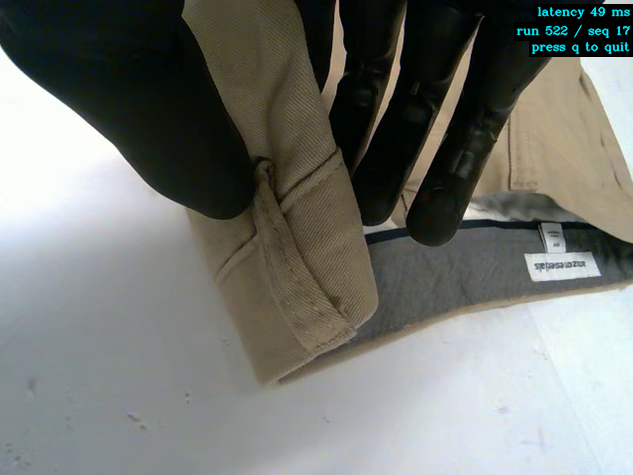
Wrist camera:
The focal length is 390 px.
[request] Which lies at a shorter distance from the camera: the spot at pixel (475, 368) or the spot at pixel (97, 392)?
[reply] the spot at pixel (97, 392)
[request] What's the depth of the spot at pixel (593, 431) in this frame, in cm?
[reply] 20.7cm
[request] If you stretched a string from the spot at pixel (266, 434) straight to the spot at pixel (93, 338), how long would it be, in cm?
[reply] 6.8cm
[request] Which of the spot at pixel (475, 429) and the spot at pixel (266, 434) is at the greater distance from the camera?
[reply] the spot at pixel (475, 429)
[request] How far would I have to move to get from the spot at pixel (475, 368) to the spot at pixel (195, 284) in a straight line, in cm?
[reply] 13.8cm
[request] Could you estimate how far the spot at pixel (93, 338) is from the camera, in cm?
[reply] 12.9cm
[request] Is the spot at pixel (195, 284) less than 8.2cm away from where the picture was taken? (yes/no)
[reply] no
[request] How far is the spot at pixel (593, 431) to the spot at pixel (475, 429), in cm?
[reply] 8.5cm
